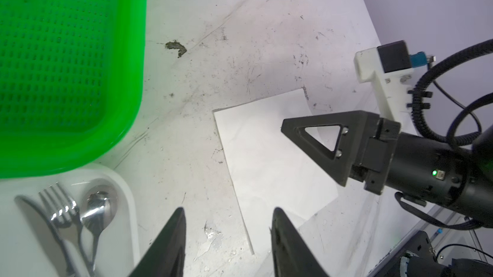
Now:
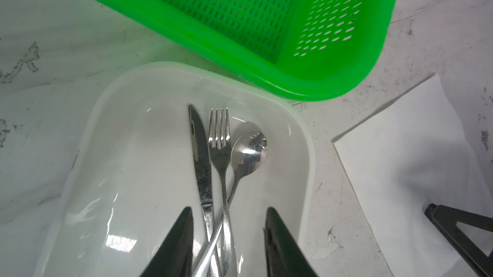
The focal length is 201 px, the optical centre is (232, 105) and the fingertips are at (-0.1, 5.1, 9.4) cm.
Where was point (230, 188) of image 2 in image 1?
[92, 249]
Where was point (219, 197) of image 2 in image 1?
[81, 263]
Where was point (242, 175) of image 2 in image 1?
[100, 232]
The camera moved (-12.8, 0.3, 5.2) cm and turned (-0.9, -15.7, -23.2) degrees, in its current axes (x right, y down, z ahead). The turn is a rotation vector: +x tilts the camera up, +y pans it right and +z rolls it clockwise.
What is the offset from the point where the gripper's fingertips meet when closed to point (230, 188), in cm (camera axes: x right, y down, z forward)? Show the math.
In image 1: (92, 249)
Lens distortion: small
With the camera's turn undone = (92, 249) rotated by (0.9, 15.7, 23.2) degrees = (127, 177)
Disparity in x = 127 - 230 = -103 px
Pixels from centre = 127 - 232 = -105 px
Depth = (focal length * move right - pixels from centre * move ahead) / disparity = (201 * (-12.8) - (-105) * 5.2) / (-103) = (-2572.8 - (-546)) / (-103) = -2026.8 / (-103) = 19.7 cm
Right of the camera ~ -0.2 cm
Down from the camera ~ 7.6 cm
Offset = (right, down, depth) - fingertips = (-0.2, 7.6, 19.7) - (-0.1, 5.1, 9.4) = (-0.1, 2.5, 10.3) cm
Would the fingertips close on that exact spot? no
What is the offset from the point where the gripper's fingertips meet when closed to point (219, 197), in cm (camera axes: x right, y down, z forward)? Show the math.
In image 1: (81, 263)
Lens distortion: small
With the camera's turn undone = (81, 263) rotated by (0.9, 15.7, 23.2) degrees = (116, 183)
Disparity in x = 116 - 219 = -103 px
Pixels from centre = 116 - 232 = -116 px
Depth = (focal length * move right - pixels from centre * move ahead) / disparity = (201 * (-12.8) - (-116) * 5.2) / (-103) = (-2572.8 - (-603.2)) / (-103) = -1969.6 / (-103) = 19.1 cm
Right of the camera ~ -1.2 cm
Down from the camera ~ 8.1 cm
Offset = (right, down, depth) - fingertips = (-1.2, 8.1, 19.1) - (-0.1, 5.1, 9.4) = (-1.1, 3.0, 9.7) cm
Would the fingertips close on that exact spot? no
